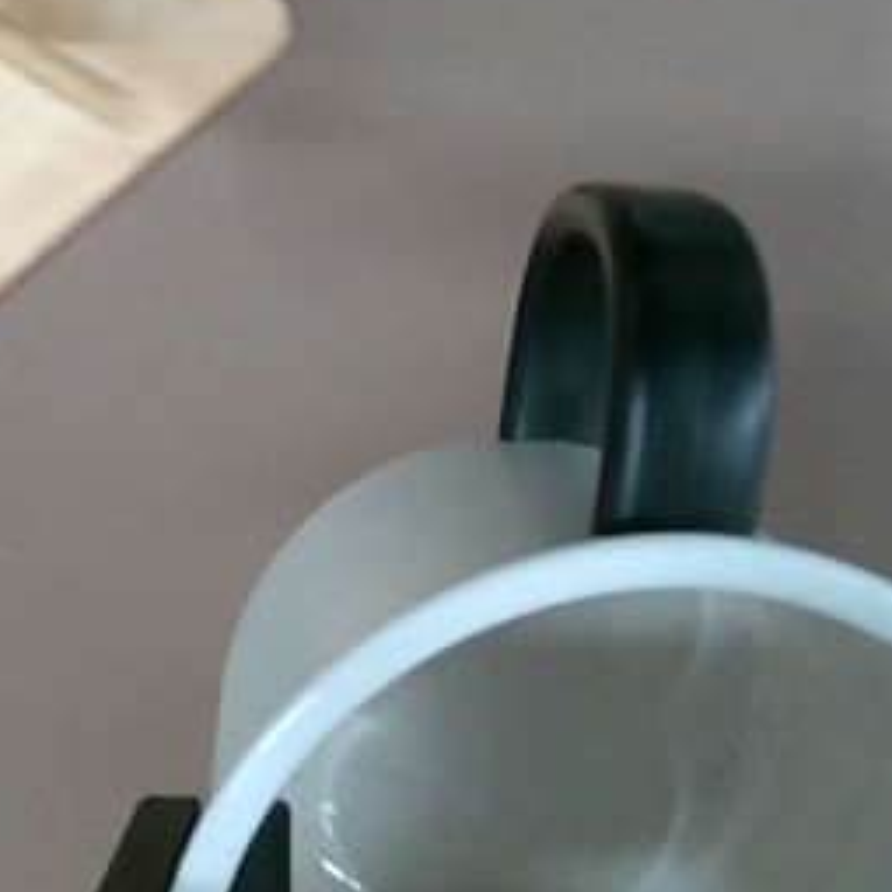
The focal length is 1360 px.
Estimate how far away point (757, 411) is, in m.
0.12
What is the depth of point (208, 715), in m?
0.51
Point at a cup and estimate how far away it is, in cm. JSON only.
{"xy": [620, 746], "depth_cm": 20.4}
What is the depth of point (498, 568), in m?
0.13
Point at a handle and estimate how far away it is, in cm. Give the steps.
Pixel: (645, 323)
Edge pixels: (636, 190), (636, 529)
Apparent size = 529 - 190 = 339 px
Physical size ≈ 3.3 cm
Depth = focal length · physical size / apparent size = 1360 · 3.3 / 339 = 13.2 cm
